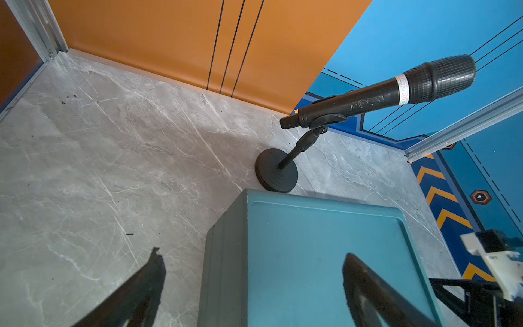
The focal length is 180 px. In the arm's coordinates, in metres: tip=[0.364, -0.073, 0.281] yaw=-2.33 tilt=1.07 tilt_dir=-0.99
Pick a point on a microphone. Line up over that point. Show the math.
Microphone: at (381, 90)
Going straight down, the gripper lands at: (195, 277)
Error right in the image ≈ 0.174 m
Error up in the image ≈ 0.194 m
Image right, in the arm's axes = (cos(yaw), sin(yaw)) = (cos(-2.33), sin(-2.33)) = (-0.688, -0.725)
Image up, in the arm's axes = (-sin(yaw), cos(yaw)) = (0.725, -0.688)
Move = error right * image right + error up * image up = 0.174 * (-0.688, -0.725) + 0.194 * (0.725, -0.688) = (0.021, -0.260) m
New position = tip + move = (0.364, -0.073) + (0.021, -0.260) = (0.385, -0.333) m
Length of the move = sqrt(0.021^2 + (-0.260)^2) = 0.261 m
Already lined up (within 0.02 m)? 0.261 >= 0.02, so no
